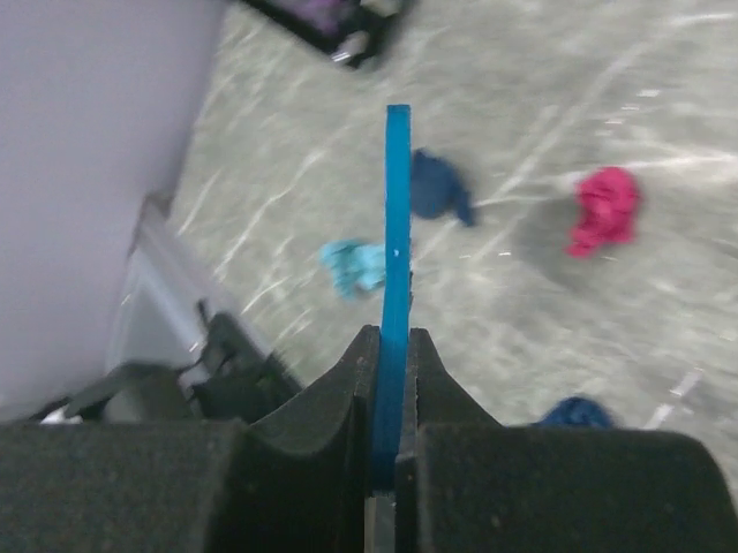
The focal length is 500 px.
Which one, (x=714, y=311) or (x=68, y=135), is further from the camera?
(x=68, y=135)

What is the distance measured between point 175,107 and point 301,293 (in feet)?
0.930

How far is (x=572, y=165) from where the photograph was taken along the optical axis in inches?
10.94

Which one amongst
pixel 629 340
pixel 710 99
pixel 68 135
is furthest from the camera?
pixel 68 135

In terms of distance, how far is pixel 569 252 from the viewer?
281 mm

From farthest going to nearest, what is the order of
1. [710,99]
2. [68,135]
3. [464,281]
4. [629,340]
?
1. [68,135]
2. [464,281]
3. [629,340]
4. [710,99]

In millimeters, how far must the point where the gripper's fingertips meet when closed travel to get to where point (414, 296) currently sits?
211

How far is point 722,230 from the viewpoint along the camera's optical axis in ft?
0.752

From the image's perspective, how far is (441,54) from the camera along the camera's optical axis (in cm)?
33.6

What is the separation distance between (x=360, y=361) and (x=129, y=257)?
61.2 cm

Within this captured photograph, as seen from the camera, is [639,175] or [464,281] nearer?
[639,175]

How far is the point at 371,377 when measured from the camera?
0.360 feet

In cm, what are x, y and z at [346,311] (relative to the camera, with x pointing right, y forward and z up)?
(-1.7, 40.6, -2.8)

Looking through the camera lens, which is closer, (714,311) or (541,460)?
(541,460)

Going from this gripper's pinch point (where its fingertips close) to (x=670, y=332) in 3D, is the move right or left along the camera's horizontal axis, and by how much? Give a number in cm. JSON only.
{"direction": "right", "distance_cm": 14.9}

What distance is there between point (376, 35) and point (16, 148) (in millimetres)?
373

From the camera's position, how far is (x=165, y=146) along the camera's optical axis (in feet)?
1.941

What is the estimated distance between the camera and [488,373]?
321 mm

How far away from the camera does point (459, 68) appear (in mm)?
326

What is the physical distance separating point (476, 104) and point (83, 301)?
556 mm

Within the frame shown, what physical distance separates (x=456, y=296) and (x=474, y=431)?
11.99 inches

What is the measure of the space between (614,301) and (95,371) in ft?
2.297

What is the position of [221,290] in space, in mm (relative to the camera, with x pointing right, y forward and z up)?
(-148, 525, -15)

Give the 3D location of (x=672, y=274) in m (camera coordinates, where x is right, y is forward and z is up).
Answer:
(0.158, 0.245, 0.001)

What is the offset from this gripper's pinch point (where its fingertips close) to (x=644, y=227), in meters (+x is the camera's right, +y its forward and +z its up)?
(0.138, 0.104, 0.044)

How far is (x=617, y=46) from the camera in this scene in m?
0.259

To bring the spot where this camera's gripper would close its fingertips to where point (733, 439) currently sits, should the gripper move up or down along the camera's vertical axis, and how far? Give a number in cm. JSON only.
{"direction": "down", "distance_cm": 6.3}
